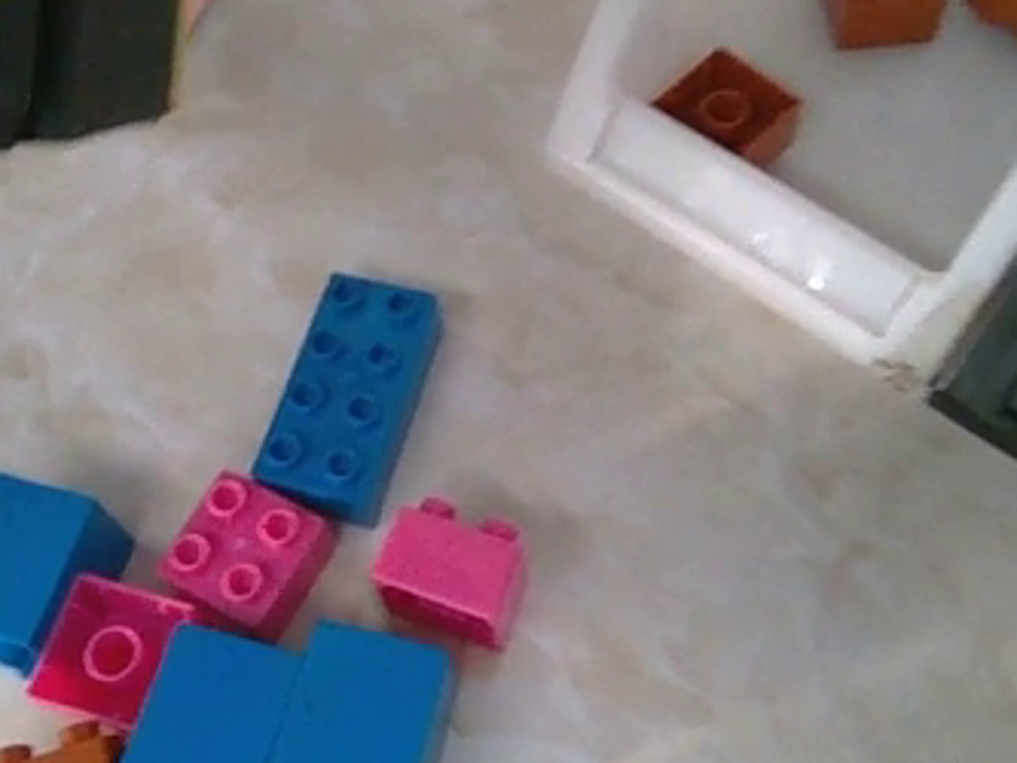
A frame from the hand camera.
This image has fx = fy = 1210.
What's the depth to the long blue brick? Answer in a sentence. The depth is 31.2cm.
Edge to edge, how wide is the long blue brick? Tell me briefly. roughly 3.5cm
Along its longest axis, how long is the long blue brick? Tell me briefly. Somewhere around 6.4cm.
